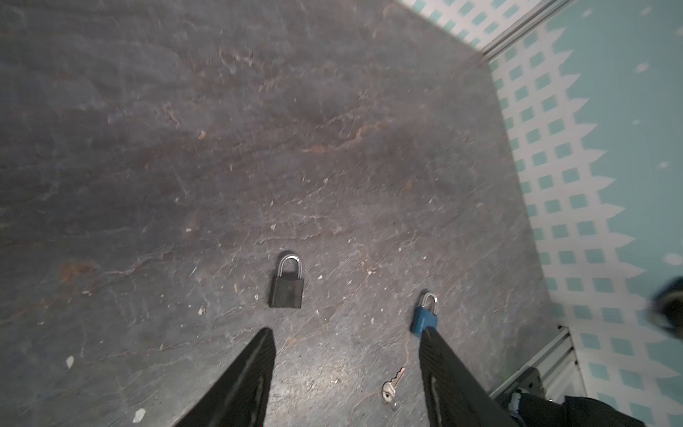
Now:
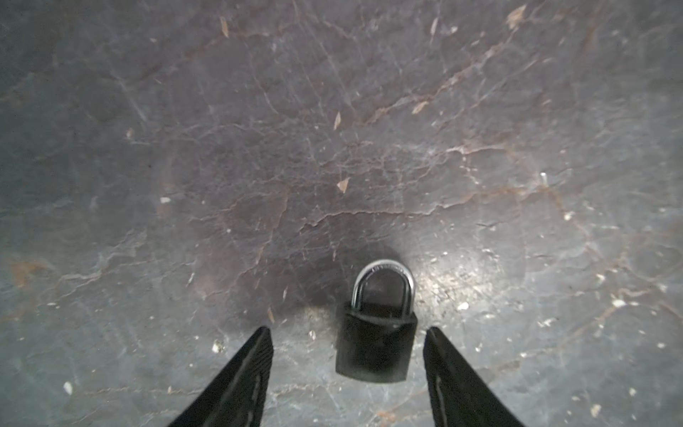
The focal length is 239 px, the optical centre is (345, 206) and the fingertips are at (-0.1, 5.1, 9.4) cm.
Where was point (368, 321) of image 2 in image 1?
[284, 279]
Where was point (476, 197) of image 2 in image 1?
[320, 233]
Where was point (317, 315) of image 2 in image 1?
[259, 286]
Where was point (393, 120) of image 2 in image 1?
[292, 205]
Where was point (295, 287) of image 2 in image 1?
[249, 272]
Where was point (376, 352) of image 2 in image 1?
[288, 292]
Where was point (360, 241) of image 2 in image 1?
[279, 250]
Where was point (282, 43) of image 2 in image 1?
[252, 176]
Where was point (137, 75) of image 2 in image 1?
[188, 177]
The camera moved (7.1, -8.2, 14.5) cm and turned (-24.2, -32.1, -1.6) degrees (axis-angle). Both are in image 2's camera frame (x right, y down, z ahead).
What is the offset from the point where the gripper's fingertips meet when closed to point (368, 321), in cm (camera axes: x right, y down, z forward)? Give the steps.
Same point in image 1: (284, 279)
Lens distortion: small
Without the rotation = (284, 279) rotated by (24.2, 32.1, 1.6) degrees = (423, 174)
Parallax in y = 174 - 321 = -147 px
Pixels from centre = 174 - 206 = -32 px
Depth = (focal length * move down - pixels from centre * move ahead) / parallax = (239 * (-8.2) - (-32) * 14.5) / (-147) = (-1959.8 - (-464)) / (-147) = -1495.8 / (-147) = 10.2 cm
Right of the camera ~ 1.0 cm
Down from the camera ~ 4.6 cm
Offset = (right, down, depth) - fingertips = (1.0, 4.6, 10.2) - (-0.1, 5.1, 9.4) = (1.1, -0.5, 0.8) cm
Between the fingers? maybe
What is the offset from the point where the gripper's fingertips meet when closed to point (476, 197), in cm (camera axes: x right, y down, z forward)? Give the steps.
Same point in image 1: (320, 233)
Lens distortion: small
Without the rotation = (320, 233) rotated by (24.2, 32.1, 1.6) degrees = (468, 125)
Parallax in y = 125 - 197 = -72 px
Pixels from centre = 125 - 206 = -81 px
Depth = (focal length * move down - pixels from centre * move ahead) / parallax = (239 * (-8.2) - (-81) * 14.5) / (-72) = (-1959.8 - (-1174.5)) / (-72) = -785.3 / (-72) = 10.9 cm
Right of the camera = (x - centre x) * depth / focal length = (476 - 345) * 10.9 / 239 = 6.0 cm
Down from the camera = (y - centre y) * depth / focal length = (197 - 206) * 10.9 / 239 = -0.4 cm
Offset = (right, down, depth) - fingertips = (6.0, -0.4, 10.9) - (-0.1, 5.1, 9.4) = (6.1, -5.5, 1.5) cm
Between the fingers? no
